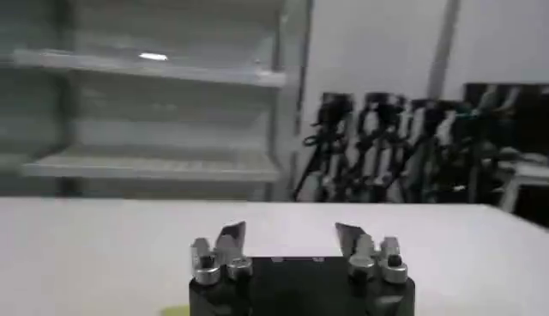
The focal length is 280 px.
Operator: From the viewpoint of this shot, is the spot at pixel (467, 104) under 1.9 meters away?
Robot: yes
Operator: Tell me the distance from the camera to the spot at pixel (474, 220).
Robot: 0.66 meters
Operator: Find the distance between the spot at pixel (315, 143) and the camera.
Robot: 1.37 meters
